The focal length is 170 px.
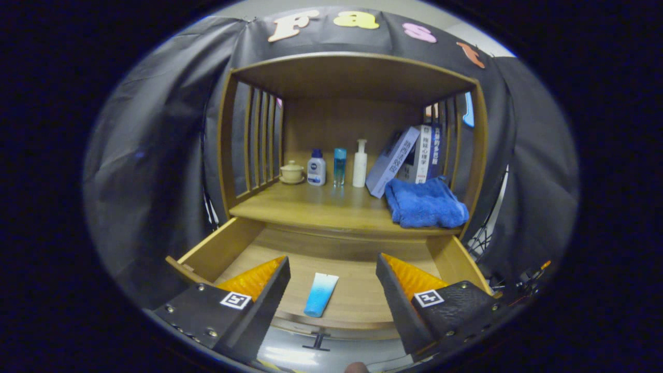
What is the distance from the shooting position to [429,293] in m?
0.07

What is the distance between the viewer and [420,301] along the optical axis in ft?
0.21

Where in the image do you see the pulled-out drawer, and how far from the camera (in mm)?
(217, 248), 269 mm

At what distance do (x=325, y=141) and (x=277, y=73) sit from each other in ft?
1.14

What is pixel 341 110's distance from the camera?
0.55 metres

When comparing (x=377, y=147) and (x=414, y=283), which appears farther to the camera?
(x=377, y=147)

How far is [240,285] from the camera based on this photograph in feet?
0.28

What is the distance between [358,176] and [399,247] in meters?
0.30

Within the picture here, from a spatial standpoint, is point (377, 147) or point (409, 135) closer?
point (409, 135)

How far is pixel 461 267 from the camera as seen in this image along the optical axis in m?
0.23

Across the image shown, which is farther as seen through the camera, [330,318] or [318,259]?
[318,259]

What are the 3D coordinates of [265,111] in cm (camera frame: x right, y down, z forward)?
(-21.3, -29.1, 43.3)

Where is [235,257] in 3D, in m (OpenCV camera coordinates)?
(-0.233, 0.173, 0.321)

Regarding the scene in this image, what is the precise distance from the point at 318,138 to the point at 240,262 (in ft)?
1.73

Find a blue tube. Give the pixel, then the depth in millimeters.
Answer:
(321, 294), 255 millimeters

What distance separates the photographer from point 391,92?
41.3cm

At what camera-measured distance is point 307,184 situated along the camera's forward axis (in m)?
0.58

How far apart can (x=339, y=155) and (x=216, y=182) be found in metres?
0.55

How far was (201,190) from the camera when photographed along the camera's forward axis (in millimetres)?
564
